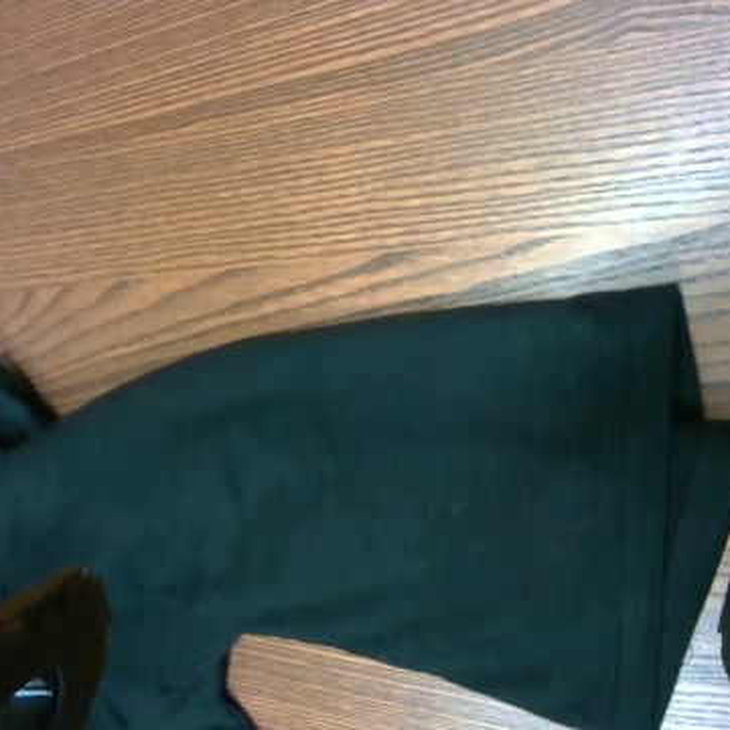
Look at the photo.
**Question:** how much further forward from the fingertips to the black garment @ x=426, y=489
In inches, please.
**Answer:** 8.2

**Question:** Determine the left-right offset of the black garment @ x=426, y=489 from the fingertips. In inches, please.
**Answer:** 0.2 right

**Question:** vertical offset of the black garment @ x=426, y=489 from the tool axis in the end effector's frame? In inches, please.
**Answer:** 5.1 down

